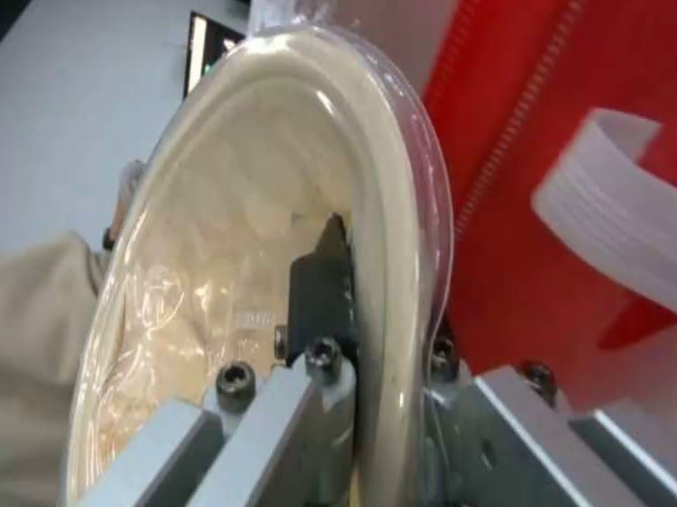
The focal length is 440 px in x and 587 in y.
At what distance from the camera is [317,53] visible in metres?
0.135

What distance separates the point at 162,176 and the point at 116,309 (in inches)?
2.01

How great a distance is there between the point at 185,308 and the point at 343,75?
108 millimetres

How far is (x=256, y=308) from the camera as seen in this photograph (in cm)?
17.8

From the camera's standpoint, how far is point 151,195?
0.191m

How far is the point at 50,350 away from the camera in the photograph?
0.628 meters

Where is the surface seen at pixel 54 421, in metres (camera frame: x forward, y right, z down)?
(0.658, -0.445, 0.198)

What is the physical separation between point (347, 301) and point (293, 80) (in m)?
0.060

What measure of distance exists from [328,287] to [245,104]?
6.9cm

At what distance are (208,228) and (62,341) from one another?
0.581 metres

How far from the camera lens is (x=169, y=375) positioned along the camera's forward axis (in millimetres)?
181

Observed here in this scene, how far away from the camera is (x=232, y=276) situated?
0.184m

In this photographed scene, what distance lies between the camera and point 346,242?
133 mm

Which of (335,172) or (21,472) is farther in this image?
(21,472)

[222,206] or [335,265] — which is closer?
[335,265]

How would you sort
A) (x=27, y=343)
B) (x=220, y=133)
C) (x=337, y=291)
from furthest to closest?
(x=27, y=343) > (x=220, y=133) > (x=337, y=291)

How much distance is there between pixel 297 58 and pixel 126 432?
13.0cm

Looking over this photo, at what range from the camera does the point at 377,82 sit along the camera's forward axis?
12.3 centimetres

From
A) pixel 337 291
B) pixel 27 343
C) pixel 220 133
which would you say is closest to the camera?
pixel 337 291

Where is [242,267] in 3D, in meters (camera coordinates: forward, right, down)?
(0.182, -0.040, 0.004)

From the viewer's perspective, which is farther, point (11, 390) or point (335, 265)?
point (11, 390)

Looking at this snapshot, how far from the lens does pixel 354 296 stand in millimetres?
121

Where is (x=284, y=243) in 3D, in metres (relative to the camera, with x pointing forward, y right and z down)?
(0.171, -0.021, -0.003)
